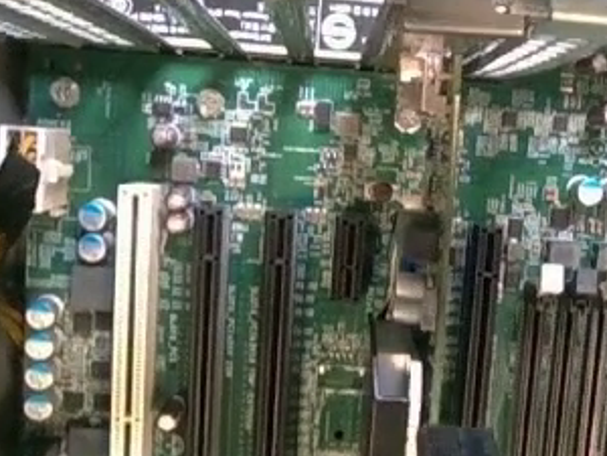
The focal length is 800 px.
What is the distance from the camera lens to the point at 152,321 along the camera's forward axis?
241mm

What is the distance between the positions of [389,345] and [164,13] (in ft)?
0.283

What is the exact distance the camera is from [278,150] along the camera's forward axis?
0.790ft

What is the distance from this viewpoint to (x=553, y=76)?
0.772 feet

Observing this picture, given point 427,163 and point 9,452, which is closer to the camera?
point 427,163

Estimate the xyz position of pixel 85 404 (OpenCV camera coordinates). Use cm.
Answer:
(-6.5, 5.3, 24.8)

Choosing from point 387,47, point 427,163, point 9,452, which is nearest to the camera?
point 387,47

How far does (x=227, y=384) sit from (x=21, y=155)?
90 mm

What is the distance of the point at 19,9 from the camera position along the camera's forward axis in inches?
6.56

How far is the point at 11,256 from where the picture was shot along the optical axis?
0.243m

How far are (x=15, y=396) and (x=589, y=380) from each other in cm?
18.1

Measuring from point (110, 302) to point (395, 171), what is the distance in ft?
0.305

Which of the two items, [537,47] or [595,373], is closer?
[537,47]

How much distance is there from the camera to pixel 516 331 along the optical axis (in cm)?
24.2

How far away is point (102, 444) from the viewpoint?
0.244 meters

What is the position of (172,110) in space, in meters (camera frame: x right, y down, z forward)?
(-0.038, -0.034, 0.240)

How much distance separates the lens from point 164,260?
243 mm

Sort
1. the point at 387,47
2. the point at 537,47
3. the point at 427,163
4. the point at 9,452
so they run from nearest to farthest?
the point at 537,47 < the point at 387,47 < the point at 427,163 < the point at 9,452

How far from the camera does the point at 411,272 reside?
0.183 metres

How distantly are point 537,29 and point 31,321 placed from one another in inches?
6.63

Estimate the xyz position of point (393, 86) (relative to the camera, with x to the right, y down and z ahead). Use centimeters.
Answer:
(2.7, -4.2, 23.8)

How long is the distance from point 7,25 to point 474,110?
128mm
